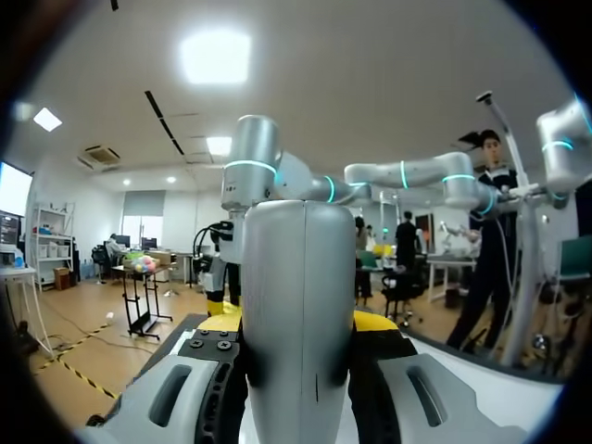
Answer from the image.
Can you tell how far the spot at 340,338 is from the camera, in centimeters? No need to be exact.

Looks like 7 cm.

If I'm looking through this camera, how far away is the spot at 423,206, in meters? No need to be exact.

4.36 m or so.

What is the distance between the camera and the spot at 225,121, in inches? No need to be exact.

The spot at 225,121 sits about 90 in away.

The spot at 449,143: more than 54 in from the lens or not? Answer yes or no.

yes

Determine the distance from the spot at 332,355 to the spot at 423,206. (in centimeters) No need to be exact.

Best guess: 546 cm.

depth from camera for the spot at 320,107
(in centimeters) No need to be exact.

Close to 212 cm.

